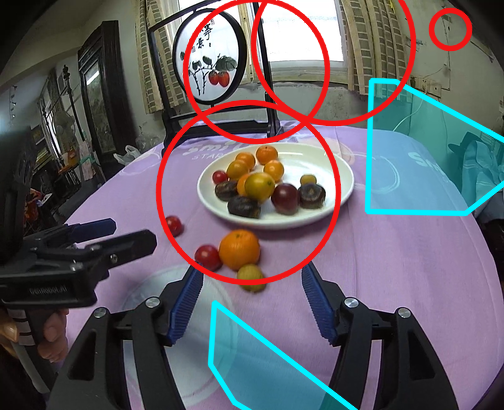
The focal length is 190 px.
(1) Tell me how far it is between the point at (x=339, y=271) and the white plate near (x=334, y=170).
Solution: 19.4 cm
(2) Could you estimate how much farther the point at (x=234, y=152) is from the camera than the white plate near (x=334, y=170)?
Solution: 7.7 cm
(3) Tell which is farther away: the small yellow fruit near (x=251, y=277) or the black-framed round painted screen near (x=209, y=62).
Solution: The black-framed round painted screen
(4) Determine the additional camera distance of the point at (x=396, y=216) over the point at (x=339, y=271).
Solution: 3.5 cm
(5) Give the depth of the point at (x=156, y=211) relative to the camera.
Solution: 32.6 cm
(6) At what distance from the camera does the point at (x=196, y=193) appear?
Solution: 35.0 cm
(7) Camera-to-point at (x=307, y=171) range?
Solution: 34.3 cm
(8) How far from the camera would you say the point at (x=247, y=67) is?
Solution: 86.4 cm
